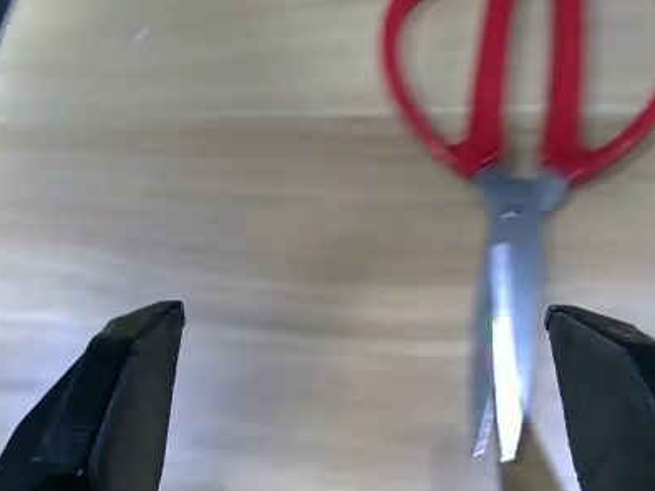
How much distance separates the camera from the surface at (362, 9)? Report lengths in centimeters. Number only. 23.0
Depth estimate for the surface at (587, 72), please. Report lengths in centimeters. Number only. 19.9
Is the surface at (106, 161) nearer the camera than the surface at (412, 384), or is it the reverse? surface at (412, 384)
